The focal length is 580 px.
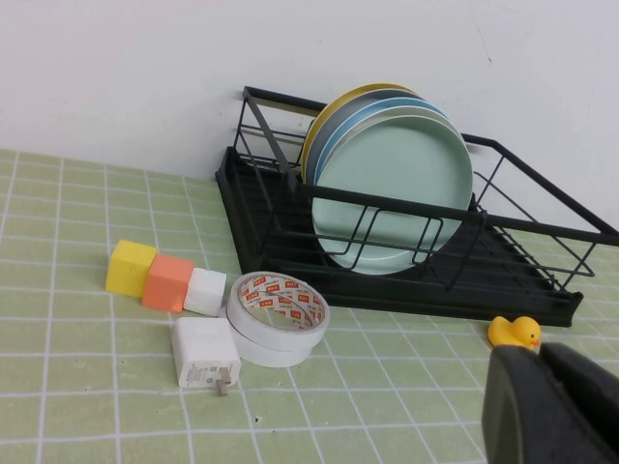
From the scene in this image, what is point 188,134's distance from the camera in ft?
2.554

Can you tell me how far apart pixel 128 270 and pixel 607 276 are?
73.5cm

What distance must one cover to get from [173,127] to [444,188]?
1.171 ft

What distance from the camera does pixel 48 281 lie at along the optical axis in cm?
52.5

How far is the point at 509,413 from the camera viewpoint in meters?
0.097

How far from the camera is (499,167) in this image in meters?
0.942

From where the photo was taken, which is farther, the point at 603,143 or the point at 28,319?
the point at 603,143

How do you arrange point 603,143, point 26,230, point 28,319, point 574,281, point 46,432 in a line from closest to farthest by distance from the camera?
point 46,432
point 28,319
point 26,230
point 574,281
point 603,143

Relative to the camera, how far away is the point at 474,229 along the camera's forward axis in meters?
0.883

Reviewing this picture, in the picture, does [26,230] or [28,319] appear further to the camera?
[26,230]

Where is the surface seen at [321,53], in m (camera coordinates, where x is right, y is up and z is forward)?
(0.021, 0.245, 0.769)

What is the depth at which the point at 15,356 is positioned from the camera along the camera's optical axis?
0.440 m

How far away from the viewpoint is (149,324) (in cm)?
51.2

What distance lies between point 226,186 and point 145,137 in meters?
0.123

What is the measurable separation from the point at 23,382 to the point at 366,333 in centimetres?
31.3

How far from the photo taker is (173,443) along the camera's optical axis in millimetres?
411

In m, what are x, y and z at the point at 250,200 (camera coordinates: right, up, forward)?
(-0.070, 0.050, 0.741)

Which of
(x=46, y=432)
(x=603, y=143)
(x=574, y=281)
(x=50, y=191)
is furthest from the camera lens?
(x=603, y=143)

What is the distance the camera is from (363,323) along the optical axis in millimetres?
607

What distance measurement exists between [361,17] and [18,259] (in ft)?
1.647

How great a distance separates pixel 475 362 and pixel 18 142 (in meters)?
0.594

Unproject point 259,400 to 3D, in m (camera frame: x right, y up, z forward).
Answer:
(-0.037, -0.129, 0.468)
